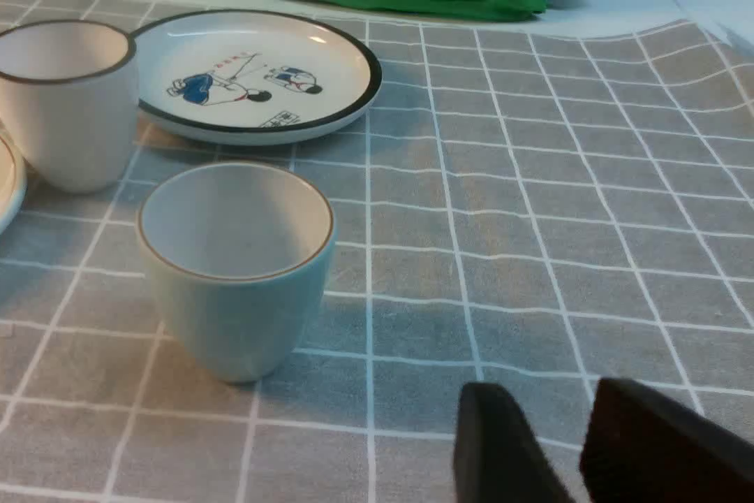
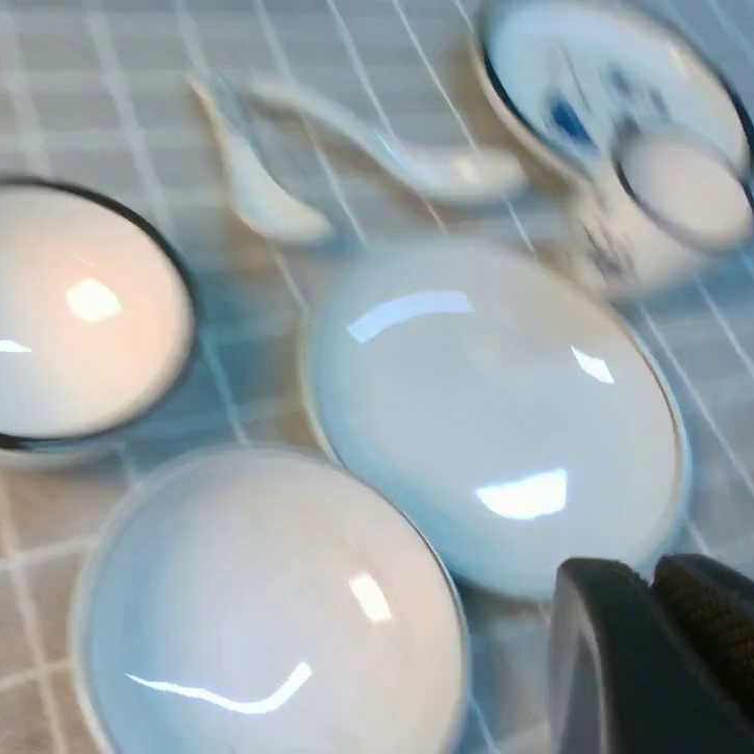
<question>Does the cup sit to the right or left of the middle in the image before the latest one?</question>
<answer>left</answer>
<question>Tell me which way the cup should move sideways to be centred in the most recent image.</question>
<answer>left</answer>
